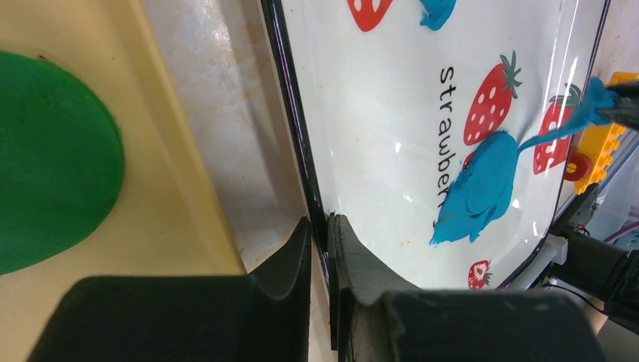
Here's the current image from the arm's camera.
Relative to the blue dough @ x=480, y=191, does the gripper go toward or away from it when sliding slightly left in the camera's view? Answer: Away from.
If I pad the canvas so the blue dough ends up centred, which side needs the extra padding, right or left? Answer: Right.
